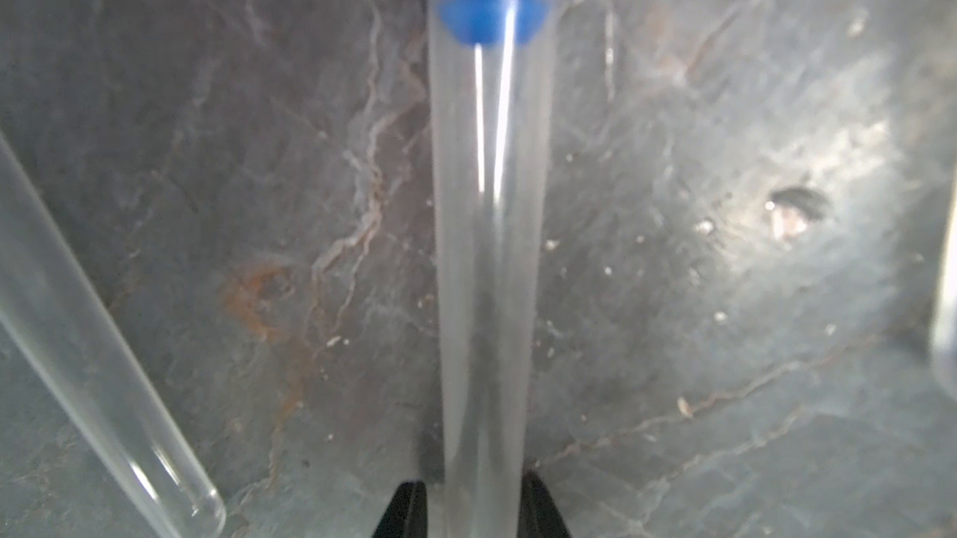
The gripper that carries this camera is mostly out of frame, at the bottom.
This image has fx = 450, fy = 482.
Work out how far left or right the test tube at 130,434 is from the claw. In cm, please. left: 8.5 centimeters
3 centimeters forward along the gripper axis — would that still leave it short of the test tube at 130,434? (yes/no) no
